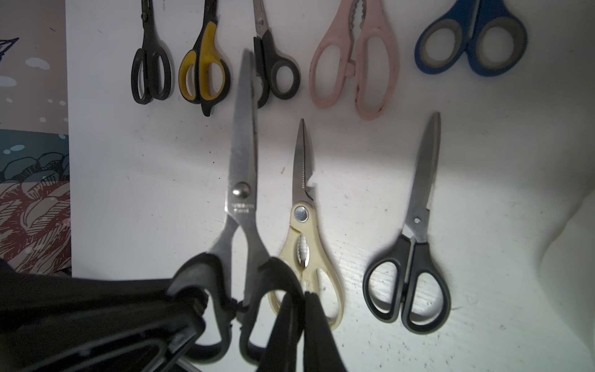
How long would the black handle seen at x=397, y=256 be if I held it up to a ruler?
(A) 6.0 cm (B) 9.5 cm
(A) 6.0 cm
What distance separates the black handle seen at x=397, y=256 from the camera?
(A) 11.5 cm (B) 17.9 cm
(B) 17.9 cm
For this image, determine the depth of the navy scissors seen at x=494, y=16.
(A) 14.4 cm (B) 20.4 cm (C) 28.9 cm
(A) 14.4 cm
